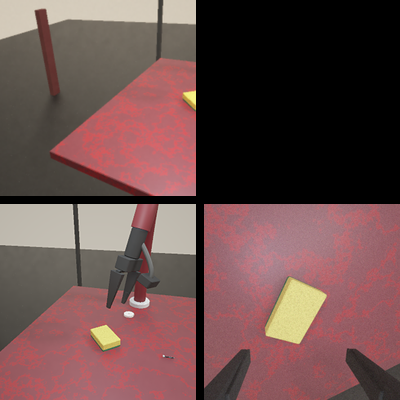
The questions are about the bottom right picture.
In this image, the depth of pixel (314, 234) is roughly 20.6 centimetres.
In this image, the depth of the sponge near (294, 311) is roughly 21.2 centimetres.
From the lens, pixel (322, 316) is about 26.8 centimetres away.
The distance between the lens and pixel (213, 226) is 16.5 centimetres.
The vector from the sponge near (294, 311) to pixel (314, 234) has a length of 11.5 centimetres.
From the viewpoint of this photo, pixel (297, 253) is 20.8 centimetres away.
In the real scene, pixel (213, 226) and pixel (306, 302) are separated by 15.6 centimetres, point to point.
